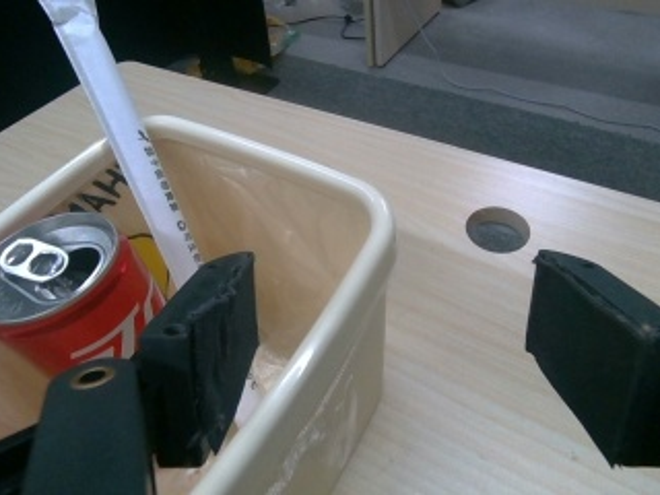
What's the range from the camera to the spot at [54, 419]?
Somewhere near 5.5 centimeters.

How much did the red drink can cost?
I can't tell the price of the can from the photo.

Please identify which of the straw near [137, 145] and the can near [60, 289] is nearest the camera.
The can, I think.

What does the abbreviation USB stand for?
Universal Serial Bus

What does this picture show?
A robot gripper's black fingers reach over a wooden desk, with an opened red drink can and a long white paper-wrapped item in a cream bin.

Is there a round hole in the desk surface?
Yes, there is a round hole in the desk to the right of the bin.

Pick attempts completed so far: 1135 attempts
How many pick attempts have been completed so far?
1135 attempts

